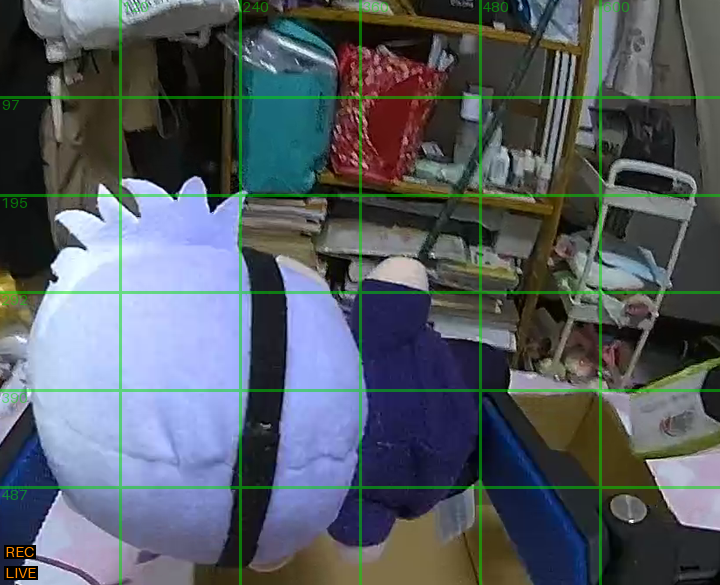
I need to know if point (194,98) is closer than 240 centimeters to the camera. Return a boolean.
true
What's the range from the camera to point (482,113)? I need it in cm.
102.5 centimeters
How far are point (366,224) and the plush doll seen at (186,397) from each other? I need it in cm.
106.2 centimeters
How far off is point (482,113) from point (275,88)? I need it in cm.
42.0 centimeters
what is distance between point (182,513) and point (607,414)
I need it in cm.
29.9 centimeters
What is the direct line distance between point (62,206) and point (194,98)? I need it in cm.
38.7 centimeters
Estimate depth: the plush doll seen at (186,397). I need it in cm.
8.0 centimeters
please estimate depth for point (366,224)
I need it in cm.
113.0 centimeters
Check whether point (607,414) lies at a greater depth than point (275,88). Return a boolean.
false
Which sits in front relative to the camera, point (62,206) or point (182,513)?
point (182,513)
